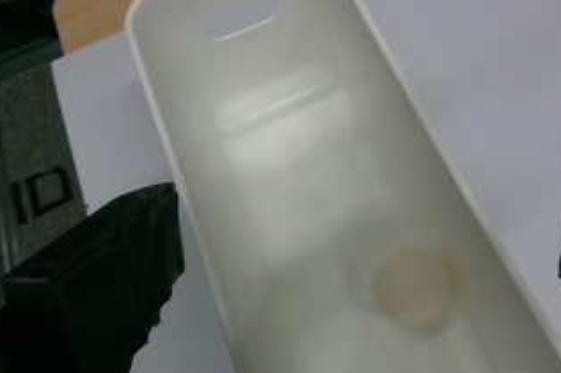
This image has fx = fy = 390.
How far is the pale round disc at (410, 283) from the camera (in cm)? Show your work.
Physical size ≈ 4.3 cm
Edge pixels: (397, 251), (427, 325)
Apparent size = √((427 - 397)² + (325 - 251)²) = 80 px
Distance = focal length × physical size / apparent size = 390 × 4.3 / 80 = 21.0 cm
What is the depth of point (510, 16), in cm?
26.4
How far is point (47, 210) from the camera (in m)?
1.010
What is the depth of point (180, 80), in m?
0.210
